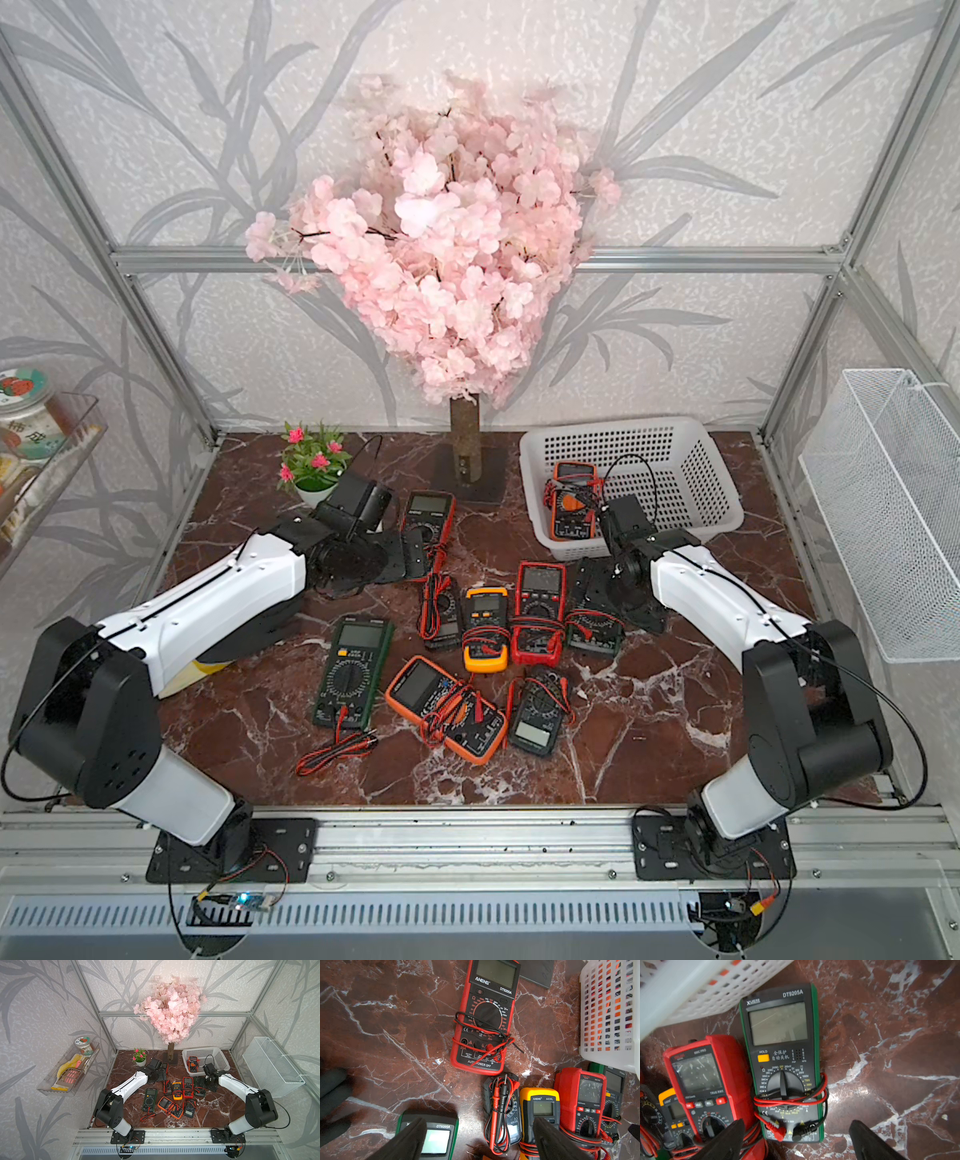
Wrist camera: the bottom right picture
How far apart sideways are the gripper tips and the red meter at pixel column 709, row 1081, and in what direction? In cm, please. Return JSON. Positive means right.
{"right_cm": -10.0}
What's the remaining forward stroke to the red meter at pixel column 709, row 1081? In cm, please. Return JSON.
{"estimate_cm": 4.2}
